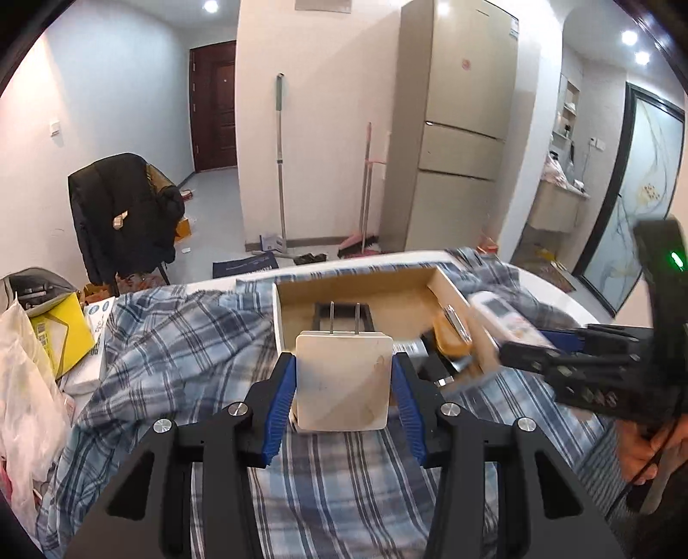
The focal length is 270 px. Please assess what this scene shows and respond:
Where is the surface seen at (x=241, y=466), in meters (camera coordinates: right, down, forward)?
(-0.027, 0.047, 0.055)

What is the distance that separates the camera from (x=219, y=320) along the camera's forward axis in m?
0.30

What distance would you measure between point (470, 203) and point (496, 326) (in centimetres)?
139.1

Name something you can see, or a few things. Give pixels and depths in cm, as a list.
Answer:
- cardboard box [344, 296]: 36.6 cm
- plaid blanket [180, 344]: 26.5 cm
- white plug adapter [344, 380]: 11.9 cm

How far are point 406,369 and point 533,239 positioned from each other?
3006 mm

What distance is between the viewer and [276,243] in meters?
1.75

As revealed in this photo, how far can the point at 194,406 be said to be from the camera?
226 mm

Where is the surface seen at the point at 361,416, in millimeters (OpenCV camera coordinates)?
(9, 61, 118)

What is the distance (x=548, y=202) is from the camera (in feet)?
4.72

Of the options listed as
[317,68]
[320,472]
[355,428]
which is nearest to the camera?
[355,428]

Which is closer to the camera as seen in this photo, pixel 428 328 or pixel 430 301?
pixel 428 328

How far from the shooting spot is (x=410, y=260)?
0.47 m

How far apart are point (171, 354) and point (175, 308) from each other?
0.261 ft

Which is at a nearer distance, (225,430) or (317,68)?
(225,430)

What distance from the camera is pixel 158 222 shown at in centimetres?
106.1

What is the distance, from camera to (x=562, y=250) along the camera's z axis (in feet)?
6.54

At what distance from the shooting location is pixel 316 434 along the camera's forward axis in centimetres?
22.6

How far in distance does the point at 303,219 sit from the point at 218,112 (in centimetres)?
300.1
